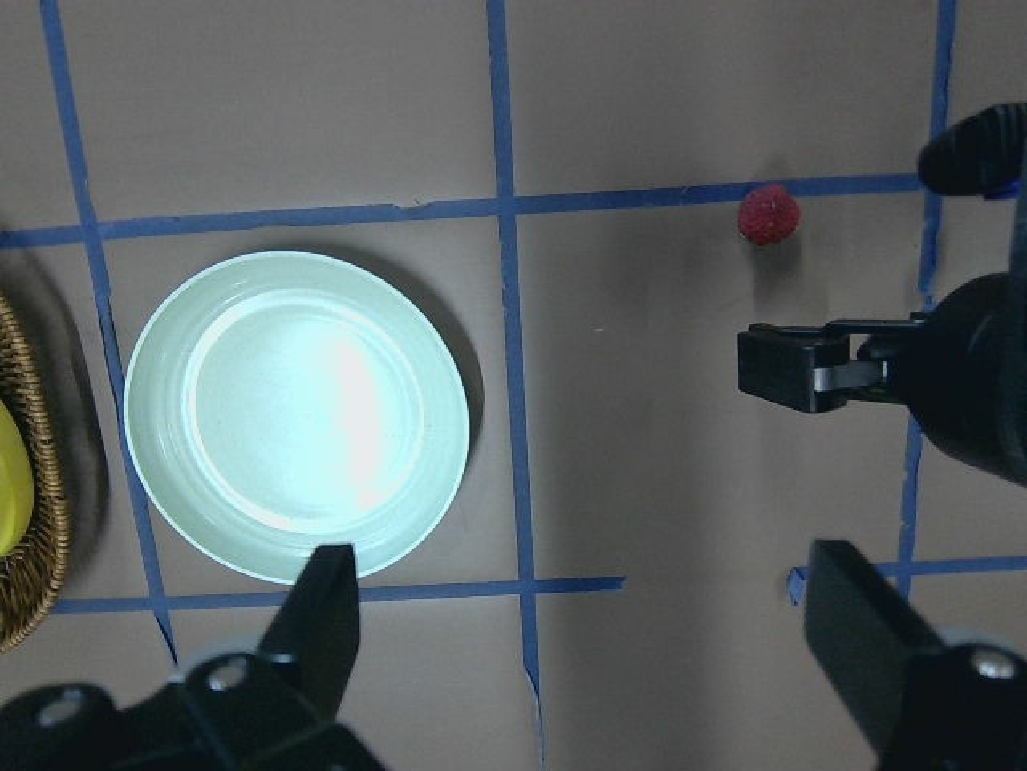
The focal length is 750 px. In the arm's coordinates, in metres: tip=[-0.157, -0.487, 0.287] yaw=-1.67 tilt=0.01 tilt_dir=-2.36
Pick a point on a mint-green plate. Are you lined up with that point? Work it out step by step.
Mint-green plate: at (297, 400)
Going straight down, the gripper lands at: (553, 345)
Gap right in the picture ≈ -0.153 m
Gap up in the picture ≈ -0.030 m
Picture right, in the arm's axes = (cos(yaw), sin(yaw)) = (cos(-1.67), sin(-1.67)) = (-0.099, -0.995)
Picture up, in the arm's axes = (-sin(yaw), cos(yaw)) = (0.995, -0.099)
Move = gap right * picture right + gap up * picture up = -0.153 * (-0.099, -0.995) + (-0.030) * (0.995, -0.099) = (-0.015, 0.155) m
Goal = tip + move = (-0.157, -0.487) + (-0.015, 0.155) = (-0.172, -0.332) m
Length of the move = sqrt((-0.015)^2 + 0.155^2) = 0.156 m
Lined up (within 0.02 m)? 0.156 >= 0.02, so no
